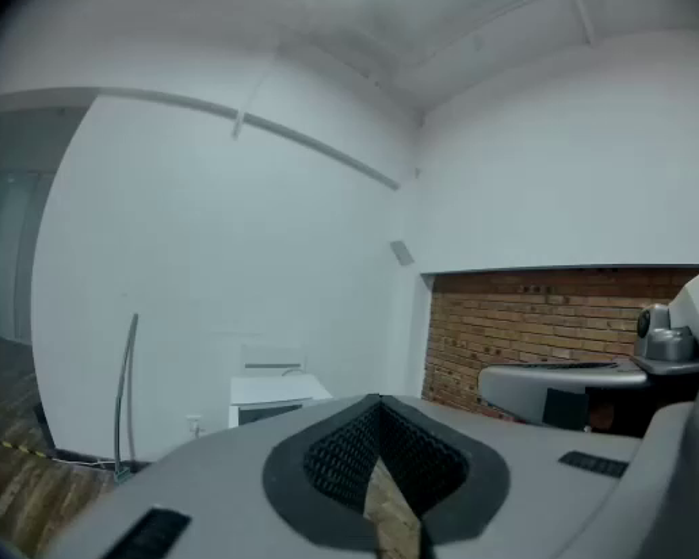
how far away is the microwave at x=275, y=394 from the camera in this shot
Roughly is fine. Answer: About 32 inches.
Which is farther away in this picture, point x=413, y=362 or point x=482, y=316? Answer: Point x=413, y=362.
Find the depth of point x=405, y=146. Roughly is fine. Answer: About 64 inches.
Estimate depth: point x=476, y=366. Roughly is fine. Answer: About 44 inches.
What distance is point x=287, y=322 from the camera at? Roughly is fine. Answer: About 45 inches.
